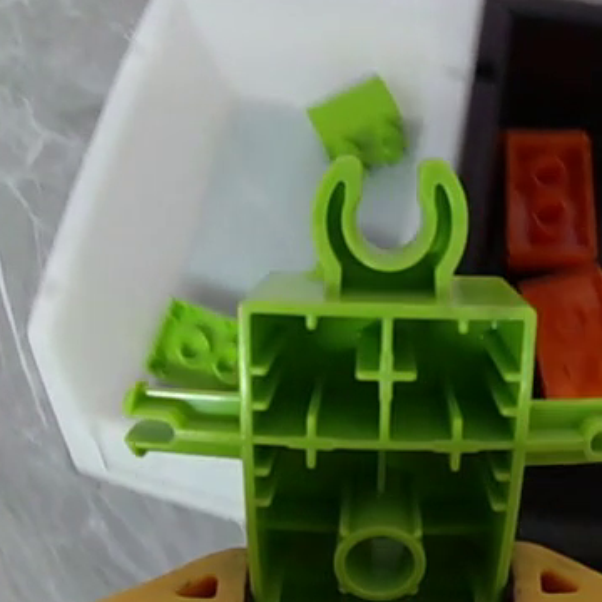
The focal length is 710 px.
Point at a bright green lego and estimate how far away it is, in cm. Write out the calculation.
Position in the image: (357, 122)
Edge pixels: (343, 91), (379, 164)
Apparent size = √((379 - 343)² + (164 - 91)²) = 81 px
Physical size ≈ 3.1 cm
Distance from the camera = focal length · physical size / apparent size = 710 · 3.1 / 81 = 27.2 cm
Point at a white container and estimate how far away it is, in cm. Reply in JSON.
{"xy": [203, 166], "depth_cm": 28.6}
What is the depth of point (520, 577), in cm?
7.7
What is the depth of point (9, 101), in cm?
34.1
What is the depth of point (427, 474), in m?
0.07
